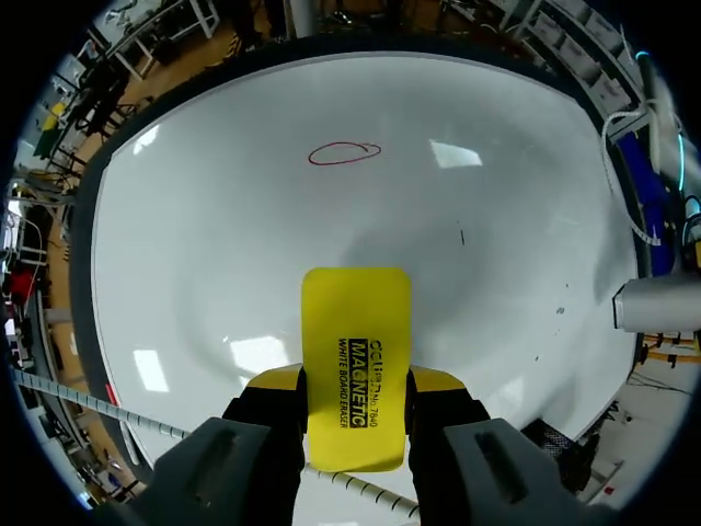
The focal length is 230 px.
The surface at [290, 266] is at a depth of 16.4 cm.
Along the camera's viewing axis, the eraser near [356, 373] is 9.9 cm out.
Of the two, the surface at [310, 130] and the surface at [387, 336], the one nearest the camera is the surface at [387, 336].
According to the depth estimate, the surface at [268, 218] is 16.7 cm from the camera.
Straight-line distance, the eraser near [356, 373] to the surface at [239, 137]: 21.7 cm.
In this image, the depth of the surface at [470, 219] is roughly 16.9 cm.
